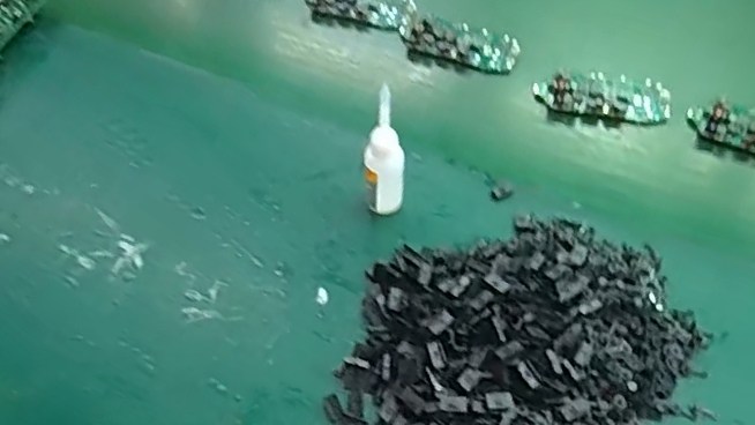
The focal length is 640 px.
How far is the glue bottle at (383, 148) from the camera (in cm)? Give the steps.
Opposite edges: (384, 83), (383, 214)
Real size ≈ 8.0 cm
Apparent size = √((384 − 383)² + (214 − 83)²) = 131 px
Distance from the camera = focal length × real size / apparent size = 640 × 8.0 / 131 = 39.1 cm
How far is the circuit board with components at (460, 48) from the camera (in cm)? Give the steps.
Opposite edges: (399, 28), (517, 60)
Real size ≈ 10.2 cm
Apparent size = √((517 − 399)² + (60 − 28)²) = 122 px
Distance from the camera = focal length × real size / apparent size = 640 × 10.2 / 122 = 53.5 cm
